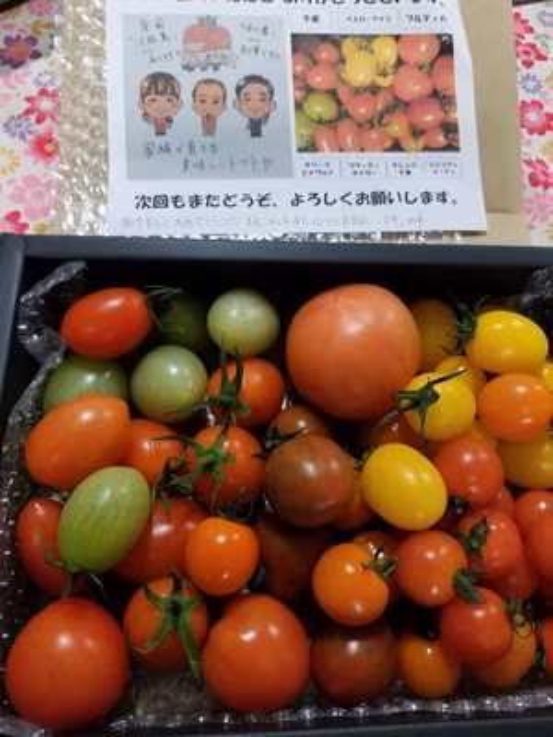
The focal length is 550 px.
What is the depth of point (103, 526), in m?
0.20
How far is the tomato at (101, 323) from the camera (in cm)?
25.1
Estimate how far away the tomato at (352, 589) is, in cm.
21.3
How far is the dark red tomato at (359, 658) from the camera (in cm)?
22.3
